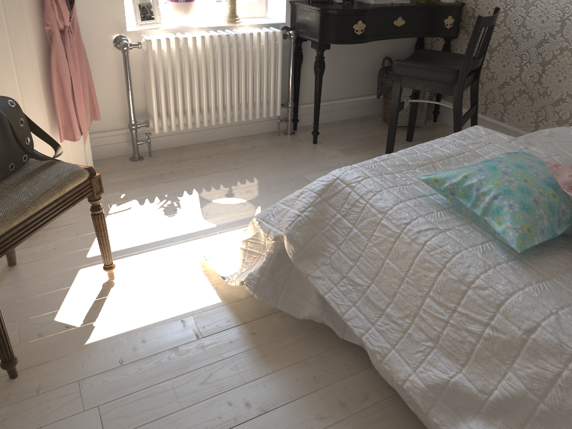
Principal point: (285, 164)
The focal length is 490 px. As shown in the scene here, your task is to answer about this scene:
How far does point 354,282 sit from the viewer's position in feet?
4.51

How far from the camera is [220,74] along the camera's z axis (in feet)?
9.08

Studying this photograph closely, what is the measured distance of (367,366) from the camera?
1482 mm

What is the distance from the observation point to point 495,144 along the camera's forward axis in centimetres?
167

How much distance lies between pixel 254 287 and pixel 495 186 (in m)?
0.77

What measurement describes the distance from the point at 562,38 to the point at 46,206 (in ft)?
8.65

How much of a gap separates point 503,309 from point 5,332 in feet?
4.17

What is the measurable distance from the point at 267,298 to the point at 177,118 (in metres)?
1.52

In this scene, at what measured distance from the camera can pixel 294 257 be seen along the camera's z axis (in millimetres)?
1486

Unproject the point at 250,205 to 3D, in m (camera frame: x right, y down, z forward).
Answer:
(-0.17, 0.19, 2.36)

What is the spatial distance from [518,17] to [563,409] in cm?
251

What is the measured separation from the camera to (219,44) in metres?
2.70

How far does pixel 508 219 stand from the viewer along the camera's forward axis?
116 centimetres

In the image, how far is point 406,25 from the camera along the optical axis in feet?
9.83

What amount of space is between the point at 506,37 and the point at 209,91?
1.80 meters

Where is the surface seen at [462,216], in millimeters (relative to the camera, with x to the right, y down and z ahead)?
(468, 137, 1308)

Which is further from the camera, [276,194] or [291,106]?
[291,106]

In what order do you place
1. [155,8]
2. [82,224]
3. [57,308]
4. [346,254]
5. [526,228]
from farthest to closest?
[155,8]
[82,224]
[57,308]
[346,254]
[526,228]

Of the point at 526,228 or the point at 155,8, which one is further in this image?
the point at 155,8

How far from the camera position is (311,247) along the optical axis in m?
1.48

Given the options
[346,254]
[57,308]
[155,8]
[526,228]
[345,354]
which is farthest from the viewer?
[155,8]

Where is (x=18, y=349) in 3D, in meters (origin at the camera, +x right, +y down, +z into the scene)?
(-0.81, 0.56, 1.50)

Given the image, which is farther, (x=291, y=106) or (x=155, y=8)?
(x=291, y=106)
